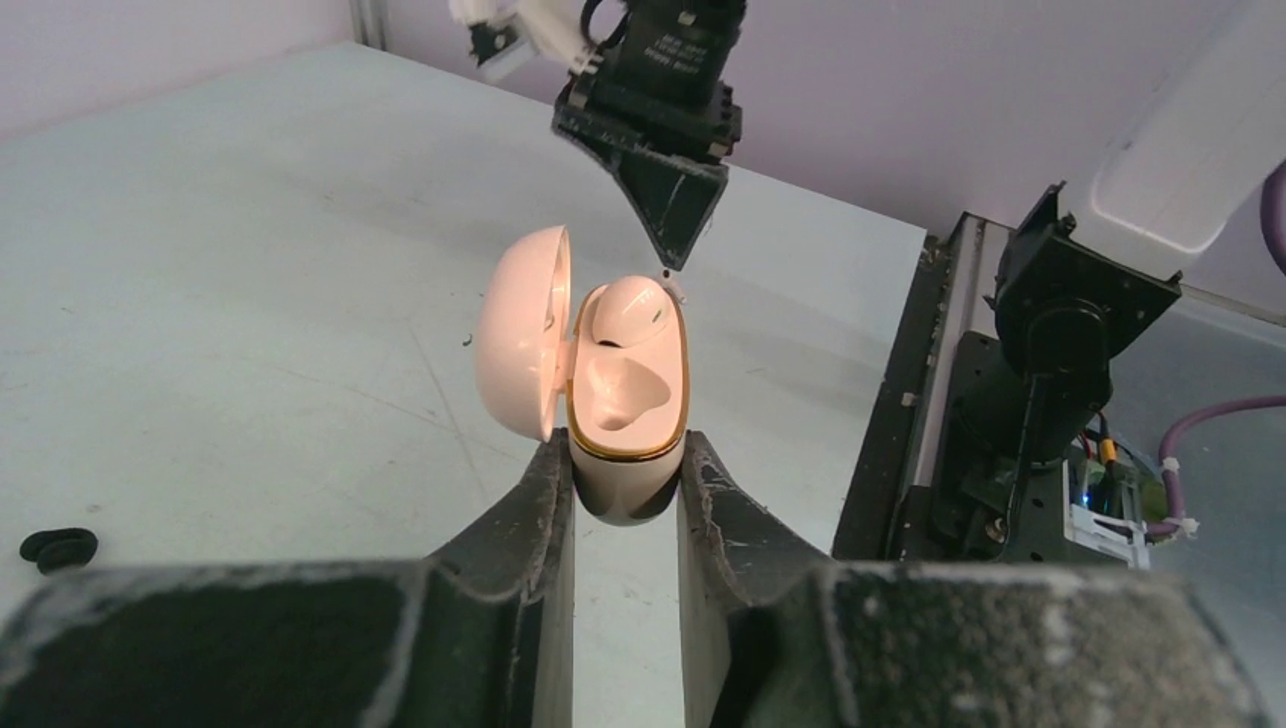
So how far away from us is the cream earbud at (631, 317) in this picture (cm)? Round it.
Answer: The camera is 13 cm from the cream earbud at (631, 317).
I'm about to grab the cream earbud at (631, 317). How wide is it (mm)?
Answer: About 15 mm.
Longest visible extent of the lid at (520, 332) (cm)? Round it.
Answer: Around 4 cm, longest side.
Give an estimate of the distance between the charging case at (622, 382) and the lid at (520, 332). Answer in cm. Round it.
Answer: Close to 2 cm.
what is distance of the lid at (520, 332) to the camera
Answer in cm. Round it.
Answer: The lid at (520, 332) sits about 11 cm away.
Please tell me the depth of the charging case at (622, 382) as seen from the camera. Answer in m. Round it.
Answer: Approximately 0.12 m.
